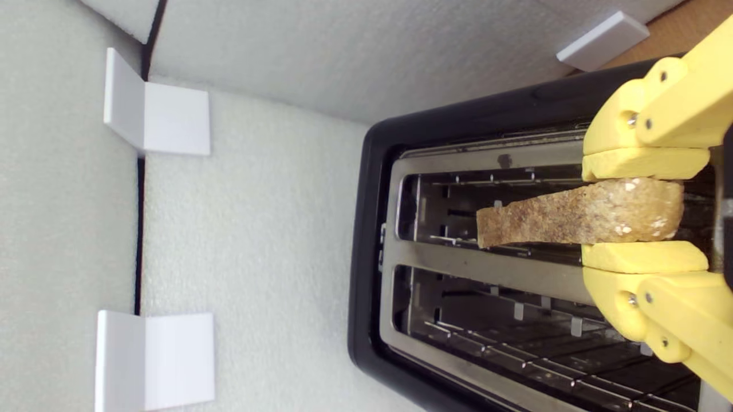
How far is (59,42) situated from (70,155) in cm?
10.0

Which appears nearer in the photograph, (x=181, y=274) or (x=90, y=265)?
(x=90, y=265)

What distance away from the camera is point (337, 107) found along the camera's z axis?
570 mm

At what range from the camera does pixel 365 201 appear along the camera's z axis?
0.421 m

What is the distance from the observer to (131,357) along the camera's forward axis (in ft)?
1.139

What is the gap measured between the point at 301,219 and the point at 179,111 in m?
0.180

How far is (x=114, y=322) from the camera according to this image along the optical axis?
33.6 centimetres

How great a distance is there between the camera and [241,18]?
16.53 inches

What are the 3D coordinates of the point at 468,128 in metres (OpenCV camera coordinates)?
(0.086, -0.067, 0.324)

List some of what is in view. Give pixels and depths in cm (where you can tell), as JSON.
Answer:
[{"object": "bread", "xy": [579, 214]}, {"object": "toaster", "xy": [371, 200], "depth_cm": 41.4}]

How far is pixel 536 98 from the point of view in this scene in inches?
10.96

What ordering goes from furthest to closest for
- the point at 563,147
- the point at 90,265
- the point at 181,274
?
the point at 181,274 > the point at 90,265 > the point at 563,147

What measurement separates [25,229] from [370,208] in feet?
0.885

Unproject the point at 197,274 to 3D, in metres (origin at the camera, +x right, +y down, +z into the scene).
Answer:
(-0.154, 0.058, 0.421)

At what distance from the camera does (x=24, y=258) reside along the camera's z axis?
0.916 feet

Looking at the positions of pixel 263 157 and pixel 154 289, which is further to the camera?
pixel 263 157

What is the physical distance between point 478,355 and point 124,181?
34.7cm

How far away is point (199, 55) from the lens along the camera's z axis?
463 mm
